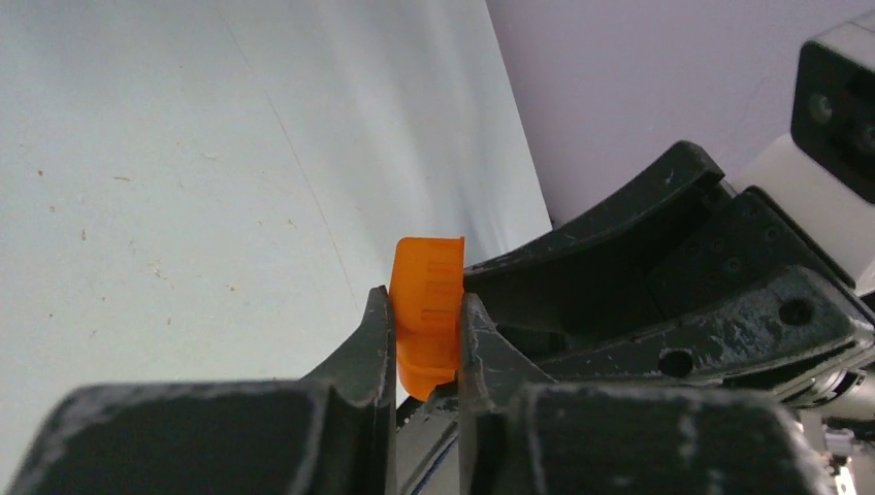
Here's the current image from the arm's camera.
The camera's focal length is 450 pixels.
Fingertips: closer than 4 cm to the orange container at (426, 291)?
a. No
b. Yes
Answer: b
